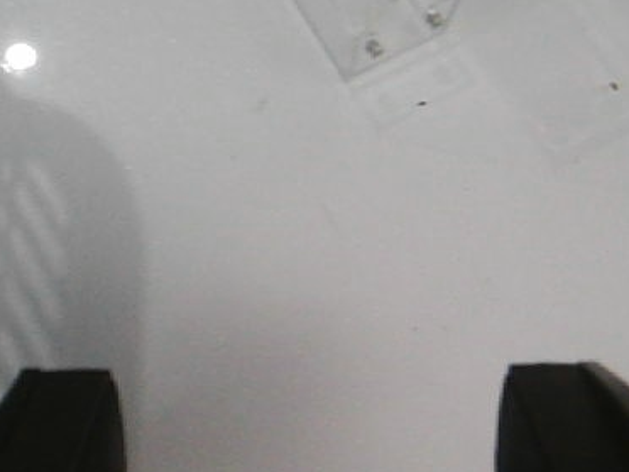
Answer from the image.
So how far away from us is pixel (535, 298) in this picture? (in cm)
Estimated at 34.7cm.

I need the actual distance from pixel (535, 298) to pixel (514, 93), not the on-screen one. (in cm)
They're about 9.5cm apart.

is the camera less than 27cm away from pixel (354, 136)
no

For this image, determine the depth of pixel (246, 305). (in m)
0.335m from the camera.

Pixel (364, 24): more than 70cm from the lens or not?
no

